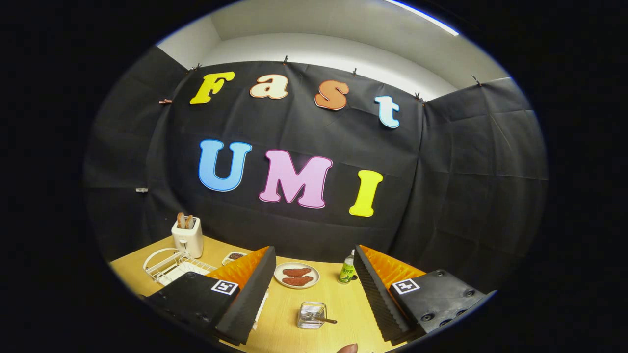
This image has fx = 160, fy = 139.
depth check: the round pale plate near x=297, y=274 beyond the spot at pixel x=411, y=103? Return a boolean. false
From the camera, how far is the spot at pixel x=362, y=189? 91.1 centimeters
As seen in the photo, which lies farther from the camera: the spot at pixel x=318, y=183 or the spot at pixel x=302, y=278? the spot at pixel x=318, y=183
